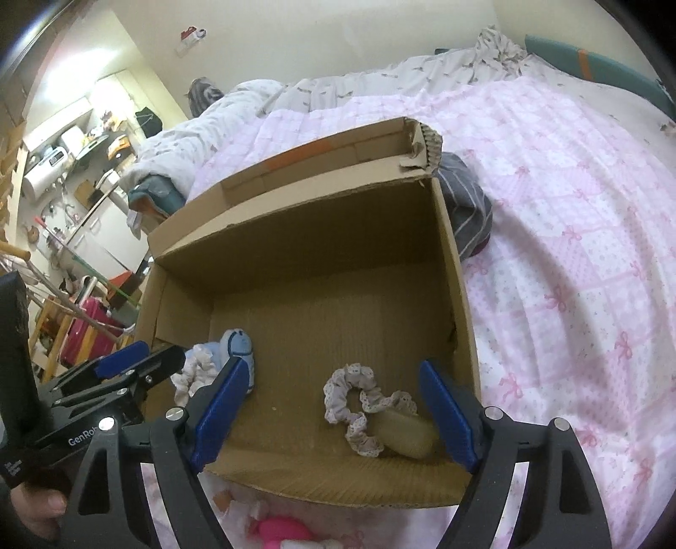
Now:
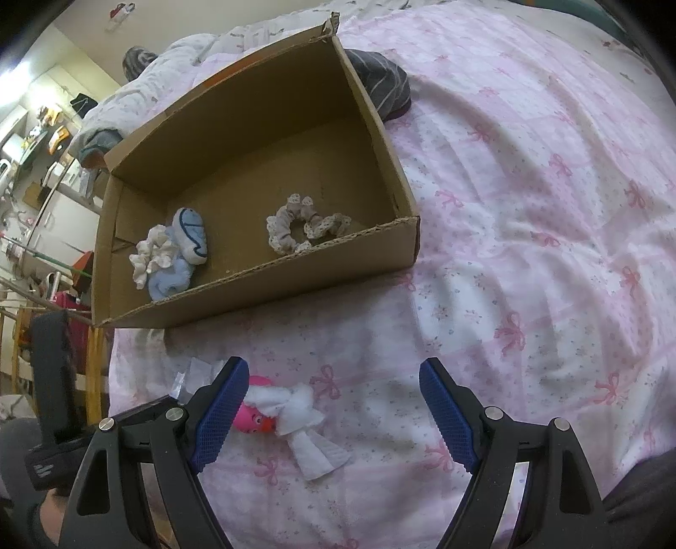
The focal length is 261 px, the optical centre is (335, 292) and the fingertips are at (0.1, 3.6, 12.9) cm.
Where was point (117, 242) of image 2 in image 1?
[157, 342]
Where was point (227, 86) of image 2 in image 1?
[303, 209]
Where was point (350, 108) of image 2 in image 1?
[429, 253]
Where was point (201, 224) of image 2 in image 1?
[250, 350]
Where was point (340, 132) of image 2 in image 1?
[414, 281]
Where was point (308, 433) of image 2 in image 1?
out of view
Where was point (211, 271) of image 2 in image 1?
[255, 401]
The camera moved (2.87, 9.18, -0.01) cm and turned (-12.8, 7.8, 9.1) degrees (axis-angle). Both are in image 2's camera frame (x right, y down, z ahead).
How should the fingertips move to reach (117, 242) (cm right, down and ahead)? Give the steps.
Same point in image 1: (157, 342)
Lens distortion: too large to triangulate
Depth by eye ~ 20.6 cm
Right of the camera ~ -23.9 cm
Down from the camera ~ -5.5 cm
From the fingertips = (right, down, depth) - fingertips = (-23.9, -5.5, 20.6) - (0.1, 3.6, 12.9) = (-24.0, -9.1, 7.7) cm
Would the fingertips close on that exact spot? no
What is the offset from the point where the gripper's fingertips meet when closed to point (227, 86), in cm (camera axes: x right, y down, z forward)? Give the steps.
Same point in image 1: (303, 209)
Lens distortion: too large to triangulate
Depth by eye ~ 15.8 cm
Right of the camera ~ -9.4 cm
Down from the camera ~ -17.9 cm
From the fingertips = (right, down, depth) - fingertips = (-9.4, -17.9, 15.8) - (0.1, 3.6, 12.9) = (-9.5, -21.5, 2.9) cm
Would the fingertips close on that exact spot? no
